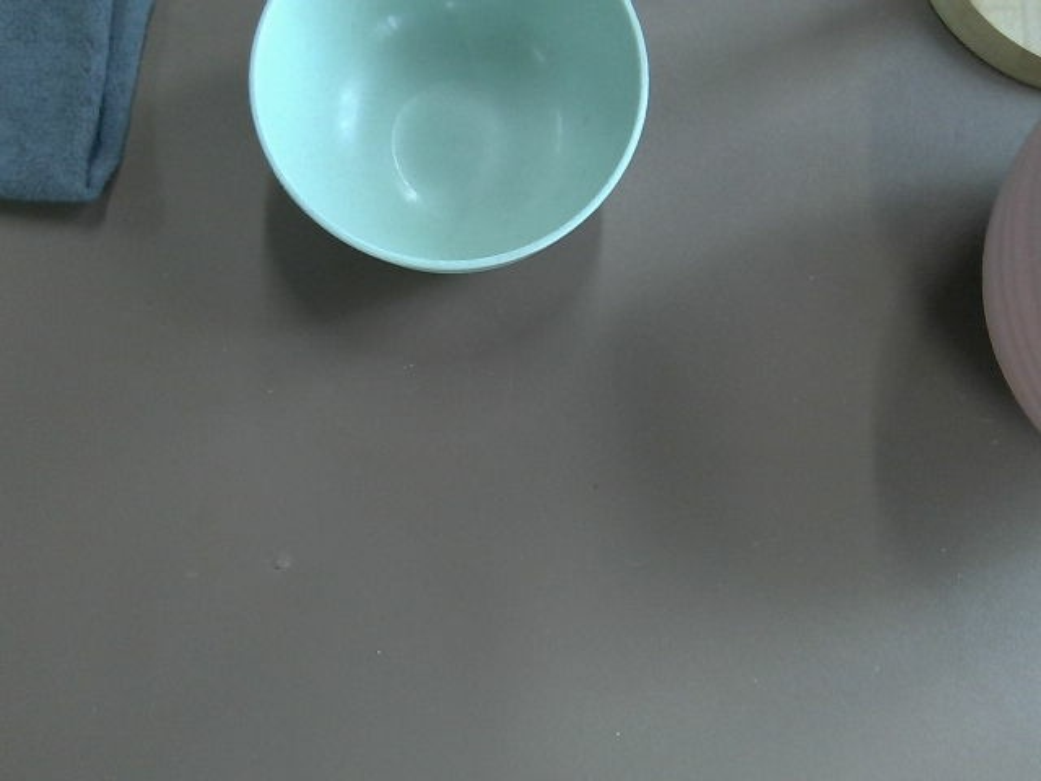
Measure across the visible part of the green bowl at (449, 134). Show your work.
Actual size: about 12.6 cm
Edges: (259, 135), (638, 135)
Size in pixels = 638 - 259 = 379 px
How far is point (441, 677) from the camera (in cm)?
28.7
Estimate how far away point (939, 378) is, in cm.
30.4
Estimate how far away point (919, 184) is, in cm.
31.3
